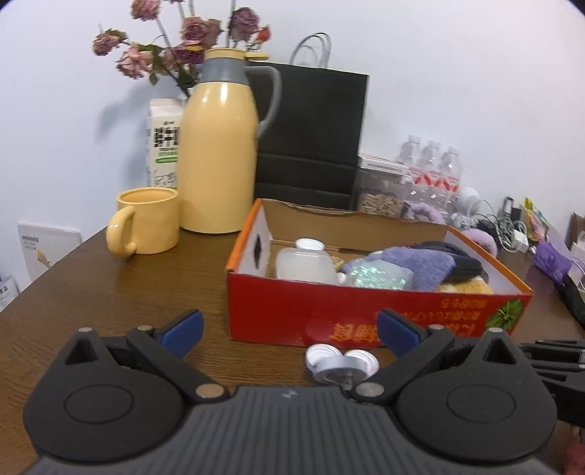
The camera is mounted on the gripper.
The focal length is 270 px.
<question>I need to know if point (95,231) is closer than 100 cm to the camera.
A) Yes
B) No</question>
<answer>A</answer>
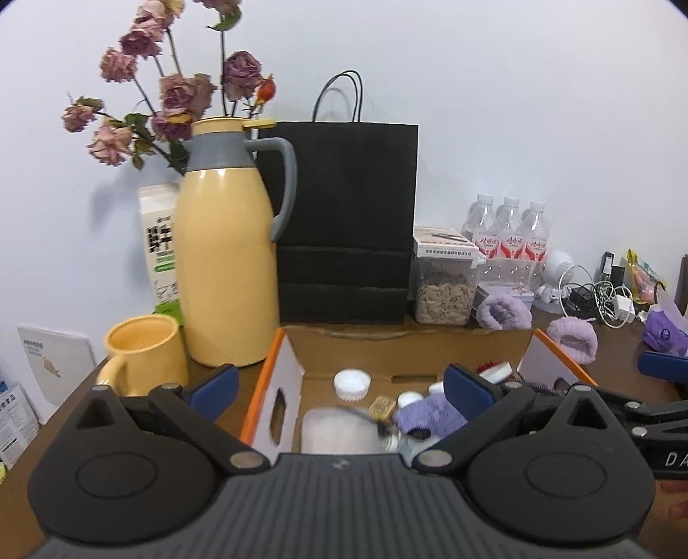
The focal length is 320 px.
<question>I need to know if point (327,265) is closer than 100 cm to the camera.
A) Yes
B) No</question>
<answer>A</answer>
